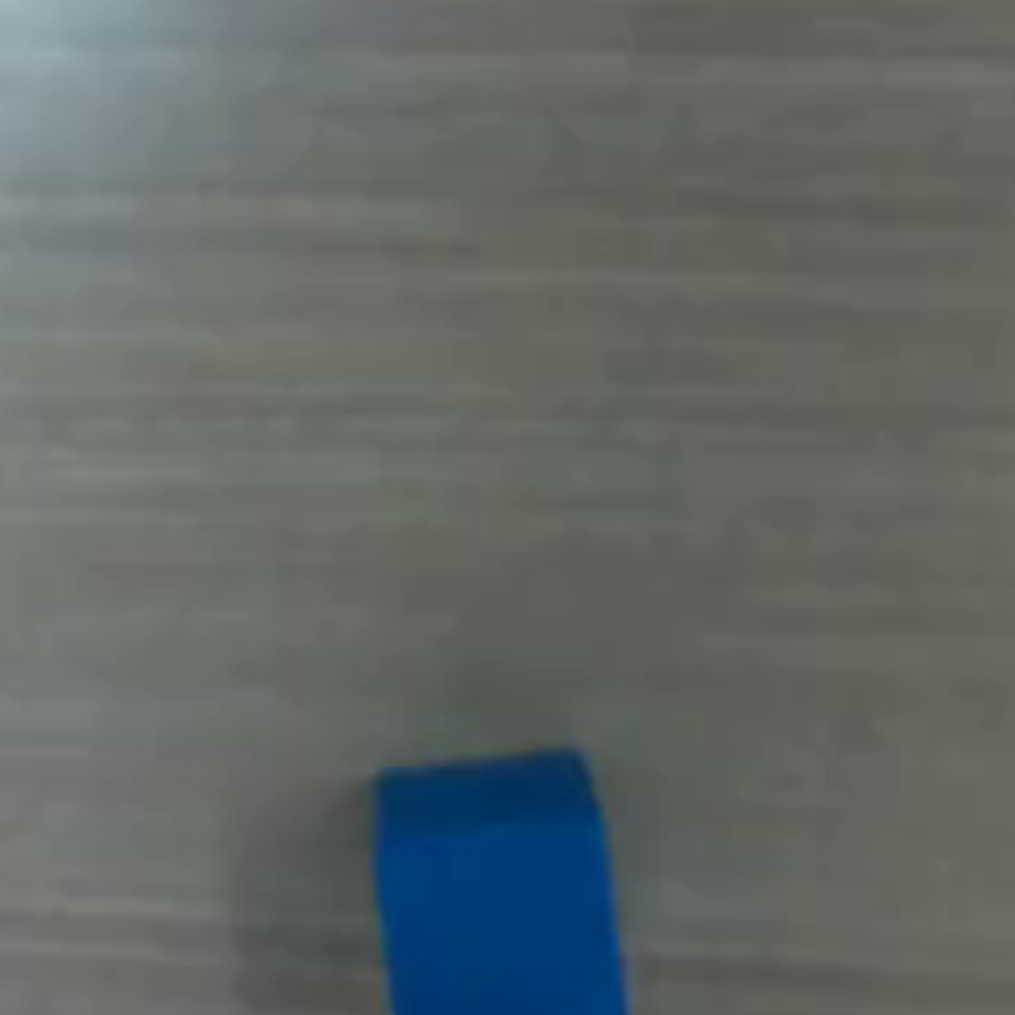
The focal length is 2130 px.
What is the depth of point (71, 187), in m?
0.250
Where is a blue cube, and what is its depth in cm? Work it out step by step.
Pixel: (495, 880)
Endpoints: (384, 918), (610, 889)
Size in pixels = √((610 - 384)² + (918 - 889)²) = 228 px
Actual size ≈ 2.4 cm
Distance from the camera = focal length × actual size / size in pixels = 2130 × 2.4 / 228 = 22.4 cm
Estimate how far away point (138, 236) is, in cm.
25.0
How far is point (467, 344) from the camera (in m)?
0.250
